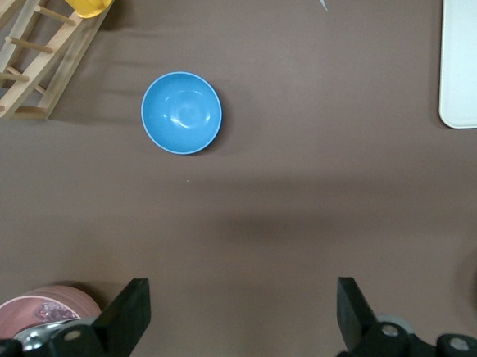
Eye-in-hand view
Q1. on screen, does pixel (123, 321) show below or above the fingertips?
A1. Below.

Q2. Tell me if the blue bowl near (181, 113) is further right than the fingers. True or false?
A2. False.

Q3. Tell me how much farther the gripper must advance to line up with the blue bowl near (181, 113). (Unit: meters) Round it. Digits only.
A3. 0.41

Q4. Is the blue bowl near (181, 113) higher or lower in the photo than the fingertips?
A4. Higher.

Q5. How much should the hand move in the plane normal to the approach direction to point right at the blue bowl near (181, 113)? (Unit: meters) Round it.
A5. 0.14 to the left; 0.12 up

